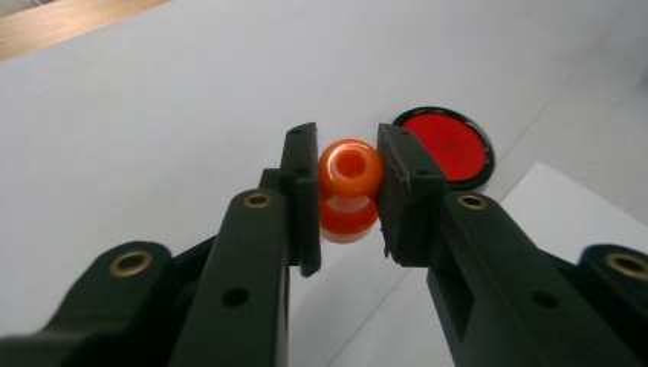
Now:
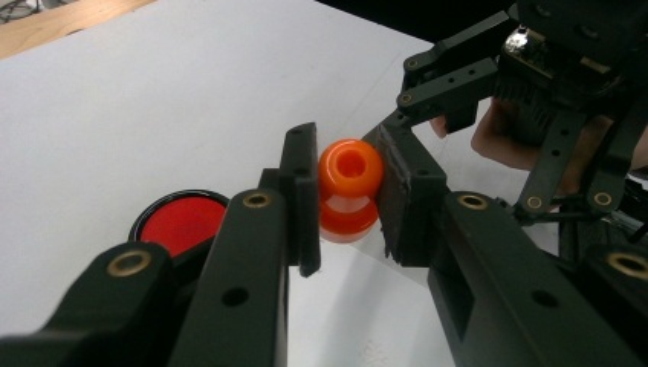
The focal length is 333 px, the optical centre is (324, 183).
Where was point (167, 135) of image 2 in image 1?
[396, 57]
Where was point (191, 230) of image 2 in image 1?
[443, 142]
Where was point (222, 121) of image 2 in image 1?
[445, 52]
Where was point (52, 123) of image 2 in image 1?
[297, 31]
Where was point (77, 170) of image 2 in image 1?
[324, 74]
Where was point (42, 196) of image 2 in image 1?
[300, 91]
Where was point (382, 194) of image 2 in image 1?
on the gripper
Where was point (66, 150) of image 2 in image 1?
[312, 56]
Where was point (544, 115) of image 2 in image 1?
out of view
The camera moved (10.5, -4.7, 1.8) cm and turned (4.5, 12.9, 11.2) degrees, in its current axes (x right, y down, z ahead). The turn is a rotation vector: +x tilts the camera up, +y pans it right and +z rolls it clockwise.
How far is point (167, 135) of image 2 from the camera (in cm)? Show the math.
Match in image 1: (396, 57)
Lens distortion: small
With the camera's turn undone = (396, 57) rotated by (-4.5, -12.9, -11.2) degrees = (297, 84)
Shift in x = 297 − 167 = 130 px
Pixels from centre = 297 − 324 = -27 px
Depth = (focal length × move right − pixels from centre × move ahead) ÷ shift = (333 × 10.5 − (-27) × 1.8) ÷ 130 = (3496.5 − (-48.6)) ÷ 130 = 3545.1 ÷ 130 = 27.3 cm
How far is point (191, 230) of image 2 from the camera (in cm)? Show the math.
Match in image 1: (443, 142)
Lens distortion: small
With the camera's turn undone = (443, 142) rotated by (-4.5, -12.9, -11.2) degrees = (356, 156)
Shift in x = 356 − 191 = 165 px
Pixels from centre = 356 − 324 = 32 px
Depth = (focal length × move right − pixels from centre × move ahead) ÷ shift = (333 × 10.5 − 32 × 1.8) ÷ 165 = (3496.5 − 57.6) ÷ 165 = 3438.9 ÷ 165 = 20.8 cm
